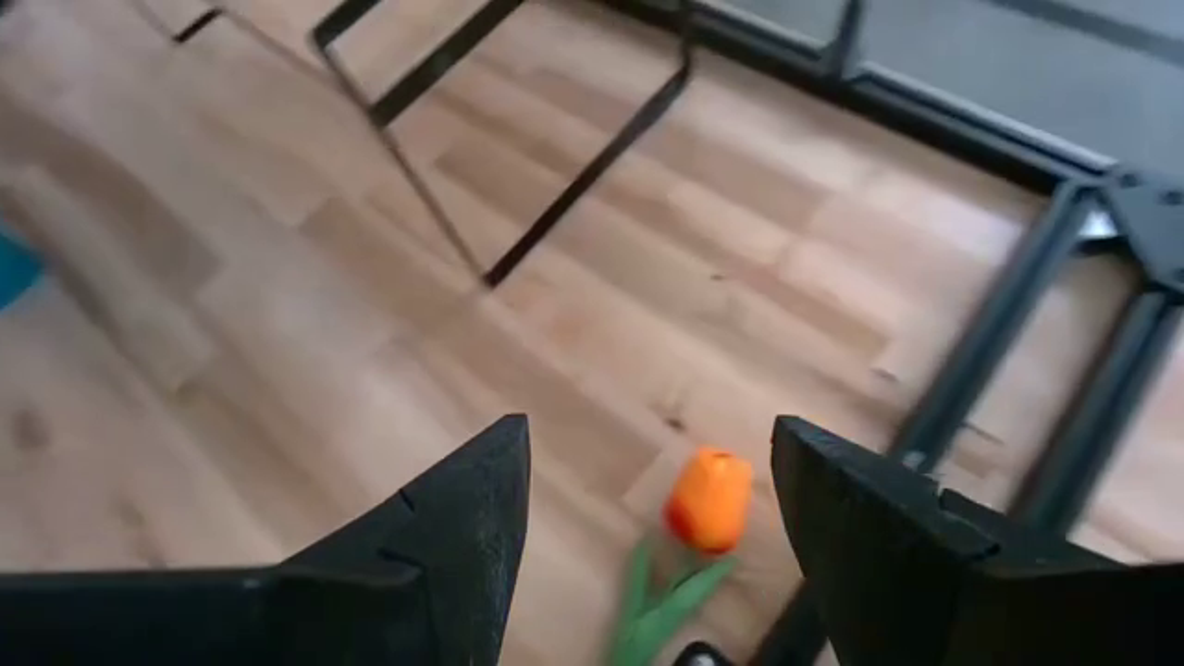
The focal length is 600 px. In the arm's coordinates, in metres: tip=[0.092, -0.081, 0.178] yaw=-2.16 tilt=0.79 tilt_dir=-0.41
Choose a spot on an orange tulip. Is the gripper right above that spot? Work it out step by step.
Orange tulip: pixel (709, 498)
Going straight down, the gripper lands at: (697, 531)
Gap right in the picture: about 0.006 m
Gap up in the picture: about 0.013 m
Picture right, in the arm's axes = (cos(yaw), sin(yaw)) = (cos(-2.16), sin(-2.16)) = (-0.556, -0.831)
Picture up, in the arm's axes = (-sin(yaw), cos(yaw)) = (0.831, -0.556)
Move = gap right * picture right + gap up * picture up = 0.006 * (-0.556, -0.831) + 0.013 * (0.831, -0.556) = (0.007, -0.012) m
Target = tip + move = (0.092, -0.081) + (0.007, -0.012) = (0.099, -0.093) m
Distance to move = sqrt(0.007^2 + (-0.012)^2) = 0.014 m
Lined up (within 0.02 m)? 0.014 < 0.02, so yes
